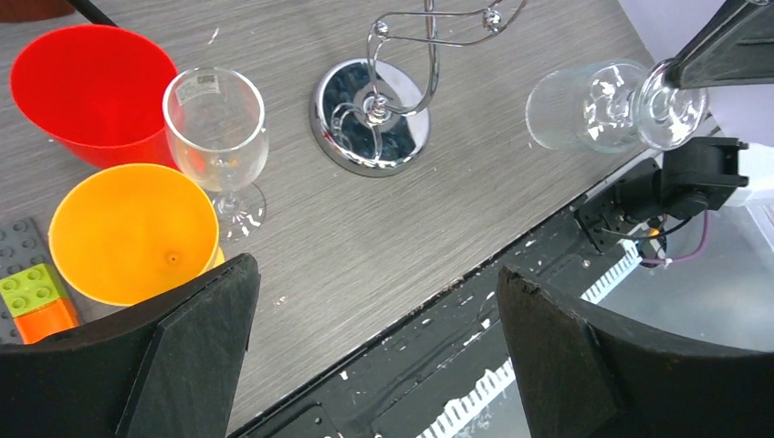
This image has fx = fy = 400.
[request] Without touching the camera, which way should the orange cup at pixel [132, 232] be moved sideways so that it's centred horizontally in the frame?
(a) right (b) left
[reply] a
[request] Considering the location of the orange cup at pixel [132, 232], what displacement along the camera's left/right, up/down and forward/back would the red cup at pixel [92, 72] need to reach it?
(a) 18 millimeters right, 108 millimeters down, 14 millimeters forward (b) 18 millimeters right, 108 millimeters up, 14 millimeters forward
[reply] a
